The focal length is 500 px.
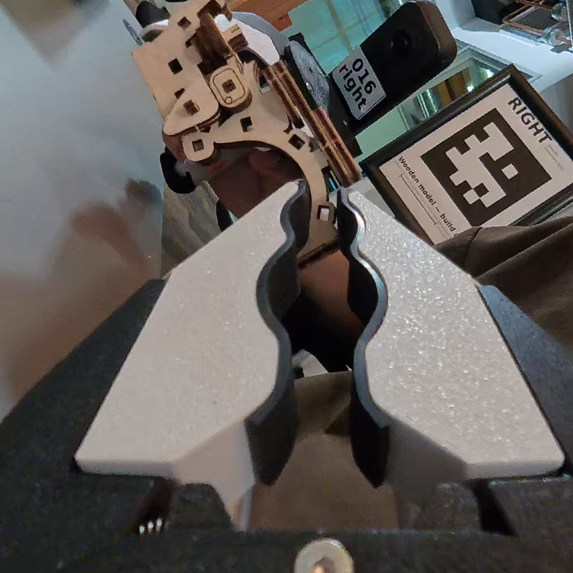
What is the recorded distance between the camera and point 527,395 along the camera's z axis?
7.2cm

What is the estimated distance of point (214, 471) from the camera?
0.069 metres

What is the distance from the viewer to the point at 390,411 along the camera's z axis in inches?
2.83

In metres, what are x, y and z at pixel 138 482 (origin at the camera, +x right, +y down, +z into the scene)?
(-0.018, 0.024, 0.067)

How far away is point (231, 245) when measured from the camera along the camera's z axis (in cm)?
10.6

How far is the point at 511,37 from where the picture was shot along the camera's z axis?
11.568ft

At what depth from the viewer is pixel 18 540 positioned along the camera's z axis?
0.063m

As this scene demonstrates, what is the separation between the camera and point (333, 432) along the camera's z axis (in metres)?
0.361

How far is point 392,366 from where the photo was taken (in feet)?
0.257

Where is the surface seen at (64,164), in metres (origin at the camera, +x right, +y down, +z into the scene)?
(-0.105, -0.061, 0.245)

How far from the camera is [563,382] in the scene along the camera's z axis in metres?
0.073
